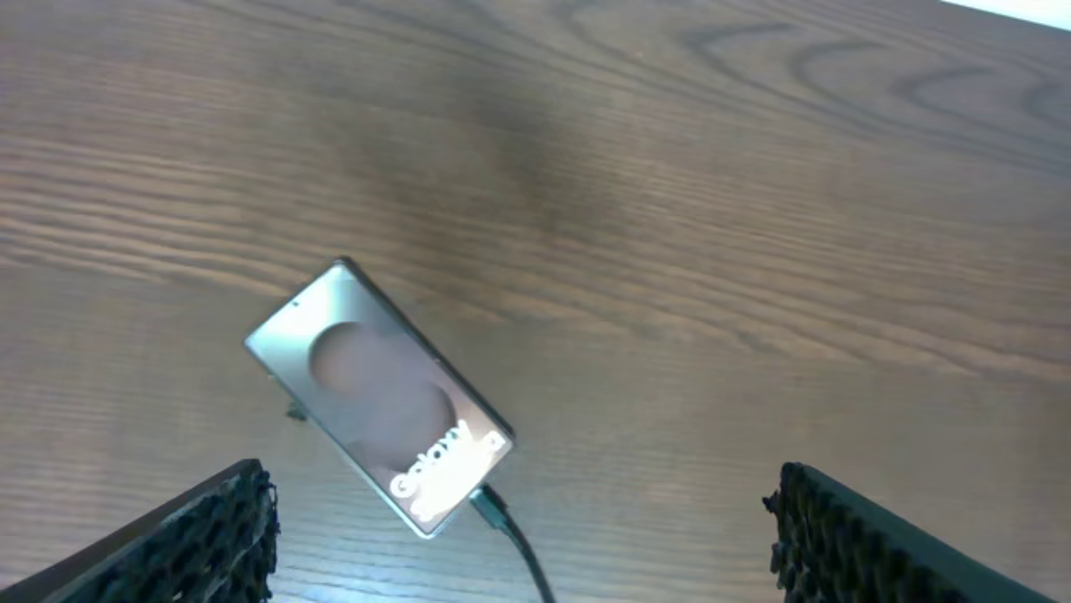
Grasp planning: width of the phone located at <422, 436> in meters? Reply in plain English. A grasp on the phone located at <422, 436> requires a jaw opening of about 0.082 meters.
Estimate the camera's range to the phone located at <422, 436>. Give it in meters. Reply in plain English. The distance between the lens and the phone located at <422, 436> is 0.334 meters.
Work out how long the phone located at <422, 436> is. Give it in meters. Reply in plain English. End to end, the phone located at <422, 436> spans about 0.164 meters.
